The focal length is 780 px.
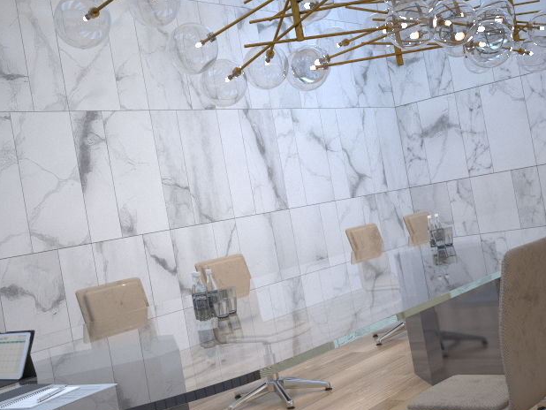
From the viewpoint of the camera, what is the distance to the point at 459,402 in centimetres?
283

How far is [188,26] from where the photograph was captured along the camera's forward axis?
4.21 meters

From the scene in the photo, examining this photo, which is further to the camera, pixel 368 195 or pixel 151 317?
pixel 368 195

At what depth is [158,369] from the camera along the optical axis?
7.91ft

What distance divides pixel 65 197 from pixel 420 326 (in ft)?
12.0

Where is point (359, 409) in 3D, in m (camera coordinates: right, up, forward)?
(0.51, -1.22, 4.69)

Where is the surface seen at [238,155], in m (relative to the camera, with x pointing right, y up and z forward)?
(-0.40, 0.58, 9.03)

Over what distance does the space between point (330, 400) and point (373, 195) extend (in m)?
6.35

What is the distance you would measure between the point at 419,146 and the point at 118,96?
214 inches

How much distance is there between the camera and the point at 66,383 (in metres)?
2.45

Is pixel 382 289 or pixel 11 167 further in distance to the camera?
pixel 11 167

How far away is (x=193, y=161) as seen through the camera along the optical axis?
8466 mm

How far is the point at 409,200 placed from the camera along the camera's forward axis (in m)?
11.9

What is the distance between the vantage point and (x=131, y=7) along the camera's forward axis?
13.2 feet

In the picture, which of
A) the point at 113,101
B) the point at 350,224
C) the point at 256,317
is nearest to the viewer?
the point at 256,317

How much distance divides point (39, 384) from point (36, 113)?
16.4 feet

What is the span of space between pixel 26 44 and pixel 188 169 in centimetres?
215

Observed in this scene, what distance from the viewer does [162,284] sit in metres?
7.89

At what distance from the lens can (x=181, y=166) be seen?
8325 millimetres

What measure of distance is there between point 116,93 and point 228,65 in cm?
349

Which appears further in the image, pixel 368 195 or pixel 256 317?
pixel 368 195

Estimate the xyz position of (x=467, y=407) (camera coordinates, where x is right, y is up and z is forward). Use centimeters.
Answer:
(69, -72, 278)

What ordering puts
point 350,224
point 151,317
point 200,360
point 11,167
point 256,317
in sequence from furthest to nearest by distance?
point 350,224 > point 11,167 > point 151,317 > point 256,317 > point 200,360
